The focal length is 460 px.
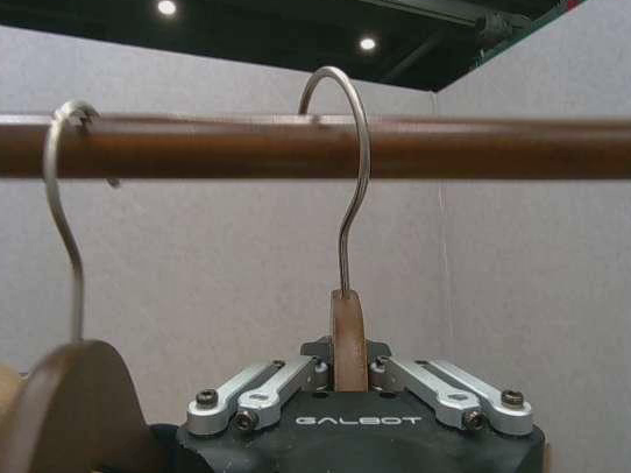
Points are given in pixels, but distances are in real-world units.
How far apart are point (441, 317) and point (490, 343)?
0.515ft

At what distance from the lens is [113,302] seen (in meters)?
0.95

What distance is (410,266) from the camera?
3.912 ft

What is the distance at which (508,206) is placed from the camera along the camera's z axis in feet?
3.40

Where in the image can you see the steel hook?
[362, 161]

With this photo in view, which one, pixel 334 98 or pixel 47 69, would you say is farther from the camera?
pixel 334 98

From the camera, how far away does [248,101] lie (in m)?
1.09

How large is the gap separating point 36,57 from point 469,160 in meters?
1.05

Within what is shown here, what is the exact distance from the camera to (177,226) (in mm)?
1010

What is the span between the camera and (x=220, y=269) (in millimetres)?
1033

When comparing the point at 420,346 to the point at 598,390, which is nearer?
the point at 598,390

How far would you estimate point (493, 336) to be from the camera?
107.2 centimetres

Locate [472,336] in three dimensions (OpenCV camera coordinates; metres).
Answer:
(0.394, 0.250, 1.132)

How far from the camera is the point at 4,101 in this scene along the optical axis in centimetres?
91.3

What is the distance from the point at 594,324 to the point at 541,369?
161mm

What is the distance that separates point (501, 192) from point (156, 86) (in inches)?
32.51

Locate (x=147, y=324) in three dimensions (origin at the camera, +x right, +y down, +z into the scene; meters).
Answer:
(-0.359, 0.188, 0.973)

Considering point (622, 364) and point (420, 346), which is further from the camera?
point (420, 346)
